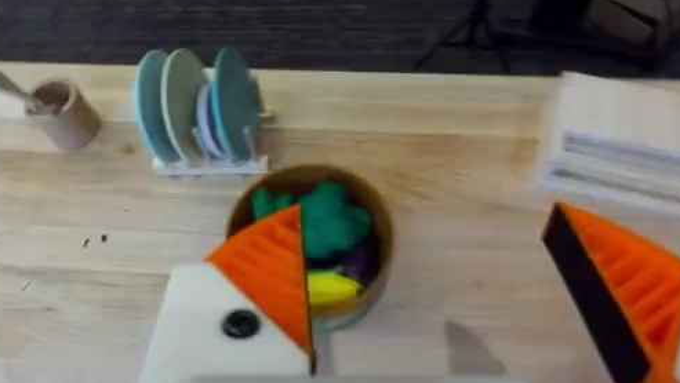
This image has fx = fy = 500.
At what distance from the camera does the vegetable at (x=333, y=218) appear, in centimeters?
41.0
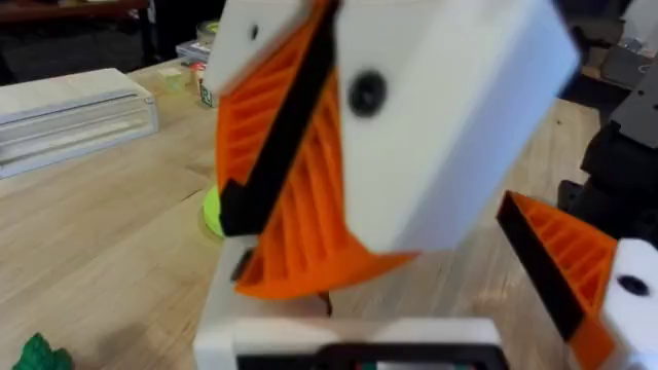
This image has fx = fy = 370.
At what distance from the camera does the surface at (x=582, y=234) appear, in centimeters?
12.7
